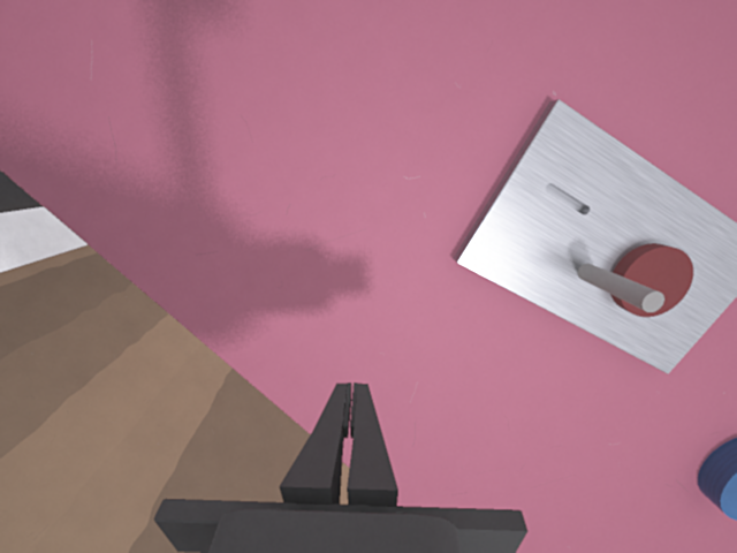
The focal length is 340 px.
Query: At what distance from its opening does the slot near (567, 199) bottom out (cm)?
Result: 0.6 centimetres.
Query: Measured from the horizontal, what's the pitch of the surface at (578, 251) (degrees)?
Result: 0 deg.
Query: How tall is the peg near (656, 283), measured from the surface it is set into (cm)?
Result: 0.9 centimetres.
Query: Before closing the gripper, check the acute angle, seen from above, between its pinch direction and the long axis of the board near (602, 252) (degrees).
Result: 28 deg.
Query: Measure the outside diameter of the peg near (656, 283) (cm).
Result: 4.5 centimetres.
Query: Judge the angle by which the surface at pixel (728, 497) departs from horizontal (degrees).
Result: 0 deg.
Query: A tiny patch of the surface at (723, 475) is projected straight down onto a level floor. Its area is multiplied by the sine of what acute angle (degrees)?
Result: 1 deg.
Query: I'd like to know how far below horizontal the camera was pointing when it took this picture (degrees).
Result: 71 deg.
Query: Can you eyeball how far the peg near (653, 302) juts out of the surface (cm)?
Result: 4.9 centimetres.
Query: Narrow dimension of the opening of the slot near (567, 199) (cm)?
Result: 0.6 centimetres.
